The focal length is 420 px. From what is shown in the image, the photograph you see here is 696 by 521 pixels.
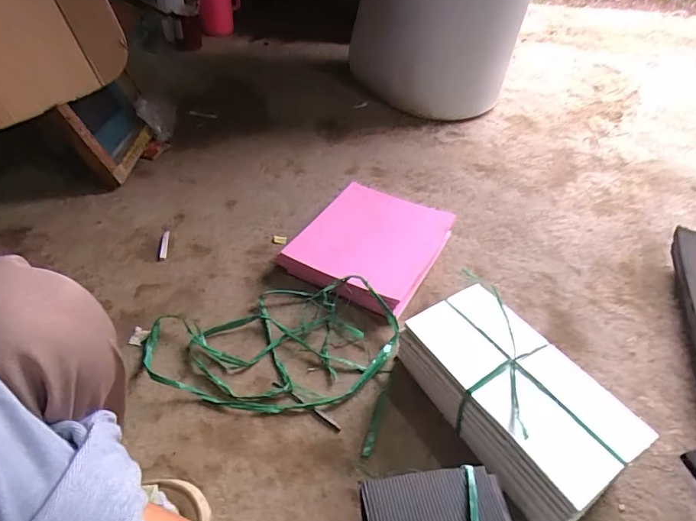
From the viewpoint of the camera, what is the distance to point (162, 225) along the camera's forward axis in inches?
35.69

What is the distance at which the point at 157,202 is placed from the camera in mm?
947

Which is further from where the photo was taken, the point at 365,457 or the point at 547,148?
the point at 547,148

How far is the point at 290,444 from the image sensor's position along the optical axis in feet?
1.928

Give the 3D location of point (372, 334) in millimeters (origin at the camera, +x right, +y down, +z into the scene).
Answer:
(42, 129, 736)

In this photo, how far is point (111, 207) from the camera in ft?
3.090

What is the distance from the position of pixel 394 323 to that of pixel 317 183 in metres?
0.455

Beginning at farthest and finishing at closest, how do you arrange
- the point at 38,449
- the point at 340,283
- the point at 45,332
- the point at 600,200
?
the point at 600,200, the point at 340,283, the point at 45,332, the point at 38,449

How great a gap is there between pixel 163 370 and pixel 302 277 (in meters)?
0.285

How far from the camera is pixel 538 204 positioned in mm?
1055

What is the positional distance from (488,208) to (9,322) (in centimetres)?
97.1

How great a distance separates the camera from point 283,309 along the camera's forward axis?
761mm

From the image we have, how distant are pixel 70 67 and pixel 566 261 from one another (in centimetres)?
119.0

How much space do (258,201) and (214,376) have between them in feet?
1.567

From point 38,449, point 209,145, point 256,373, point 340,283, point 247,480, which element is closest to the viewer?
point 38,449

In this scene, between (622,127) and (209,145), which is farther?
(622,127)

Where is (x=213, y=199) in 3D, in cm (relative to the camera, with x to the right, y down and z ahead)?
(-31.1, -14.0, 96.9)

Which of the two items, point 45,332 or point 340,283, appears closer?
point 45,332

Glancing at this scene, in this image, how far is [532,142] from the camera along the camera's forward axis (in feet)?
4.323

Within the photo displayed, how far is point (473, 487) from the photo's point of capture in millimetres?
430

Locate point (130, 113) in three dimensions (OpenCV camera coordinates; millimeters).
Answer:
(-588, -397, 1125)

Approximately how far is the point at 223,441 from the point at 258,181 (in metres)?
0.666

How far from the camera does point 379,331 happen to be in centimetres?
73.7
